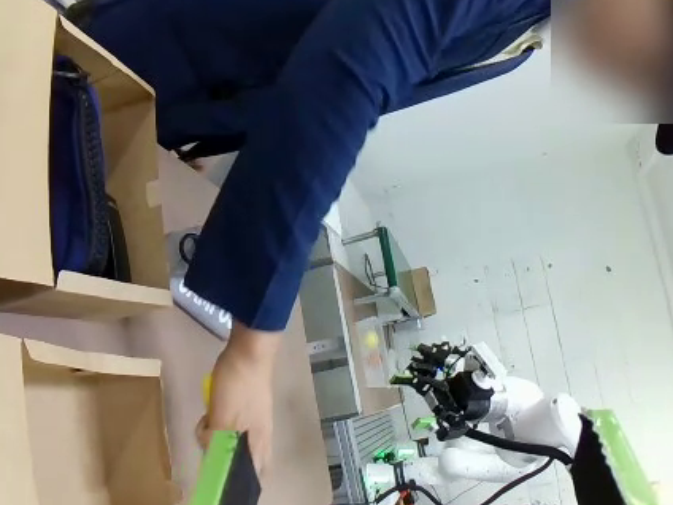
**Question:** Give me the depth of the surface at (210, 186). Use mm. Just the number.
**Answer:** 900

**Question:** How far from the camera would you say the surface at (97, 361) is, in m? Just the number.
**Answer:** 0.411

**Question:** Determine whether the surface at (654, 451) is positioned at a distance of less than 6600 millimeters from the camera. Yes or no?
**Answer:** Yes.

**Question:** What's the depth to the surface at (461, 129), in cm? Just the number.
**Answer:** 342.5

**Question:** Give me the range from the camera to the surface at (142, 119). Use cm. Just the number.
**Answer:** 59.8

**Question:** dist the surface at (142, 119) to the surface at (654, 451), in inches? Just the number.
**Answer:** 130.0

